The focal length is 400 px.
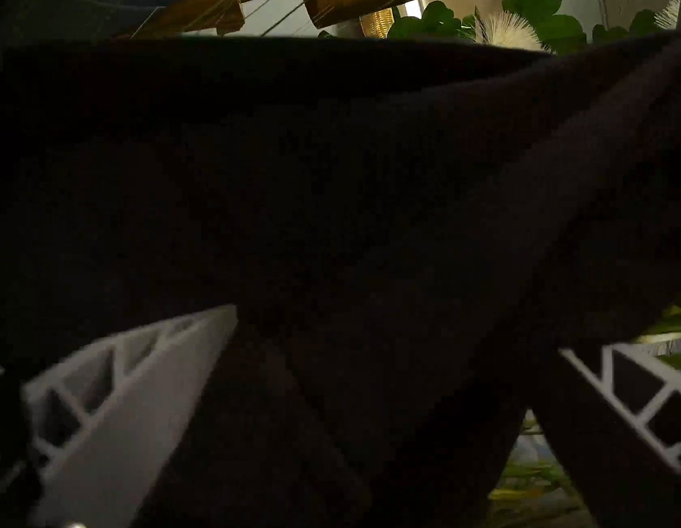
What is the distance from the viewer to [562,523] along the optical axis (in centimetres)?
43.4

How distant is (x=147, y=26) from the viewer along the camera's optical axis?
0.884 m

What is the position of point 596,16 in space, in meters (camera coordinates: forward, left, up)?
(1.399, -1.106, 1.045)

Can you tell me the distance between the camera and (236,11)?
0.849 m

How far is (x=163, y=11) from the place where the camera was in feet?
2.849

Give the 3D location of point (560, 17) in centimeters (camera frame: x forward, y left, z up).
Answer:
(95.9, -63.0, 69.6)

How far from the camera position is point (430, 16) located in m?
0.985

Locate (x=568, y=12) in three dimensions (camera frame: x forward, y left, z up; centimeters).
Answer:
(138.6, -95.5, 103.4)

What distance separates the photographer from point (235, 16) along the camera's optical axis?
0.856m

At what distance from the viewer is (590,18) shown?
55.20 inches

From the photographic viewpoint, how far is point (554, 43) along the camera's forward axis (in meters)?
0.991

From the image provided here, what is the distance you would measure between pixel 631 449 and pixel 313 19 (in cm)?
100.7

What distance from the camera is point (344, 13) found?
0.857 meters
